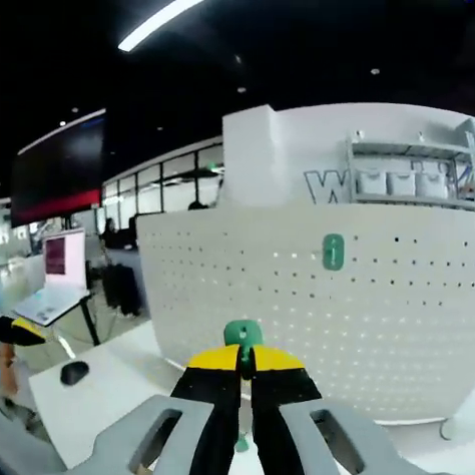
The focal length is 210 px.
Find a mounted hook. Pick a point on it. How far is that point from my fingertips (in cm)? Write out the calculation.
Where the fingertips would meet: at (263, 333), depth ≈ 12.8 cm
Mounted hook: at (334, 250), depth ≈ 23.9 cm
Forward = object depth − fingertip depth = 23.9 − 12.8 = 11.1 cm
Right of the fingertips ≈ 9.5 cm
Down from the fingertips ≈ -5.2 cm
Distance = √(forward² + right² + down²) = √(11.1² + 9.5² + (-5.2)²) = 15.5 cm
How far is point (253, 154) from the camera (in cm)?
260.3
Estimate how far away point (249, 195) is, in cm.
271.5
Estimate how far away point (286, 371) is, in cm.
7.7
